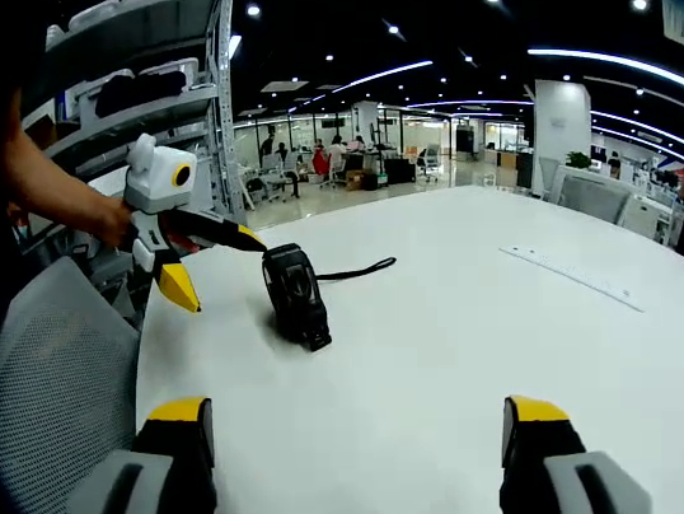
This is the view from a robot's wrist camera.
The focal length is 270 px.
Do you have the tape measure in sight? yes
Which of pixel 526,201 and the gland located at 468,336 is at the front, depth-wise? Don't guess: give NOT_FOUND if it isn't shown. NOT_FOUND
